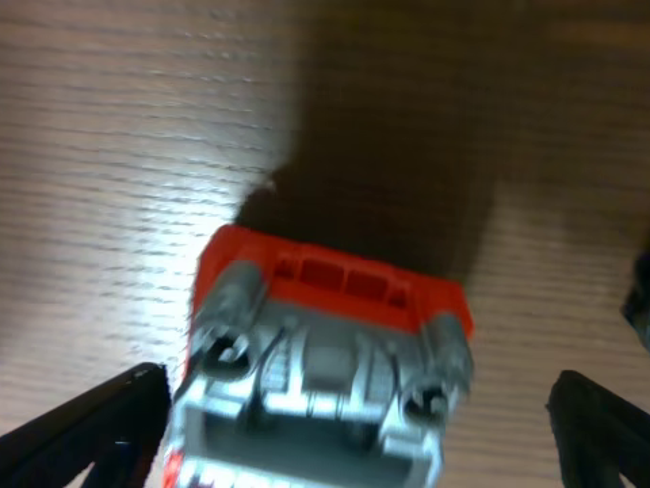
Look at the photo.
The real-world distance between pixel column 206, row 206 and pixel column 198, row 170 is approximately 1.1 centimetres.
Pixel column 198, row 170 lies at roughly 12.7 centimetres from the camera.
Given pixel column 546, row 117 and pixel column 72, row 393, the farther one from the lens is pixel column 72, row 393.
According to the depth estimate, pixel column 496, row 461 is 16.1 centimetres from the camera.
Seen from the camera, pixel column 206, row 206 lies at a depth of 13.1 centimetres.
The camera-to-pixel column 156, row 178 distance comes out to 13.0 centimetres.
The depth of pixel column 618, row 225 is 12.3 centimetres.
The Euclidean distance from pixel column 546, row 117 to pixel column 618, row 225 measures 4.0 centimetres.
